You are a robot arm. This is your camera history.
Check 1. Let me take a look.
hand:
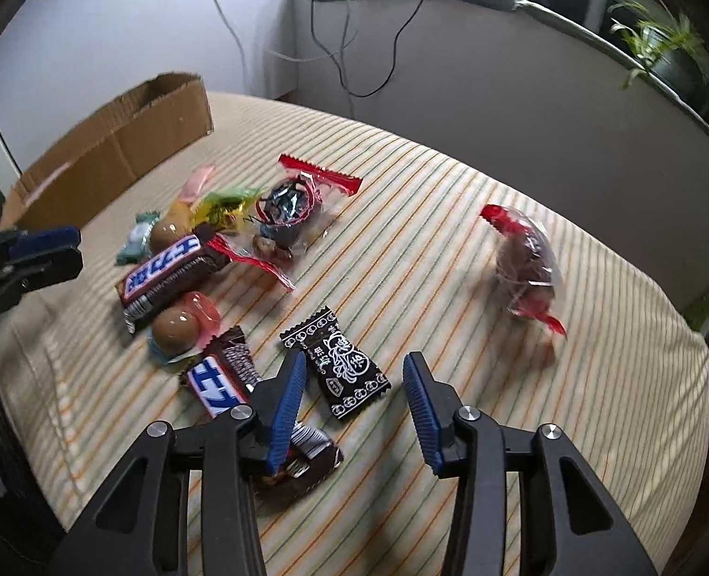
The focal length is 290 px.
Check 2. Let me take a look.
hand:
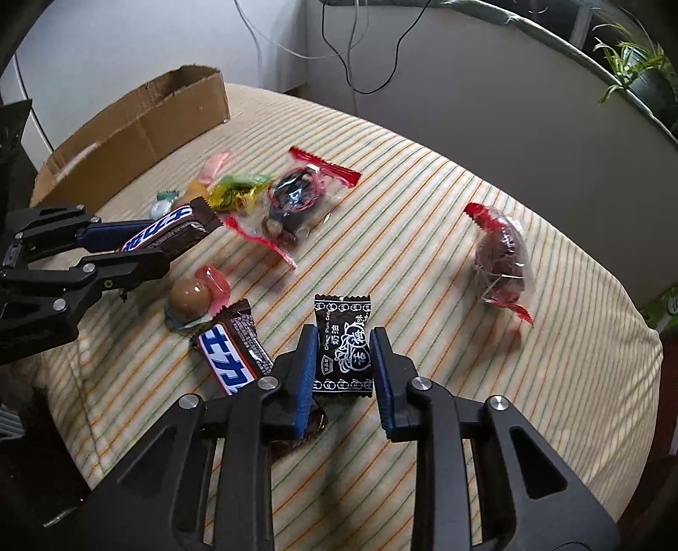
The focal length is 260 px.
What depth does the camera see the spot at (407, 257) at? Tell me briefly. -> The spot at (407, 257) sits about 165 mm away.
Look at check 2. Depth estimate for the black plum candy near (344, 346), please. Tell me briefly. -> Maybe 116 mm.
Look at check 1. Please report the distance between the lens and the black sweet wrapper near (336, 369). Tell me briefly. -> I'd say 124 mm.
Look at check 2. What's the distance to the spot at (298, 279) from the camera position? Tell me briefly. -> Depth: 155 mm.
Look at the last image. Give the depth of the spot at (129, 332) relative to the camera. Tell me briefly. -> 127 mm, roughly.
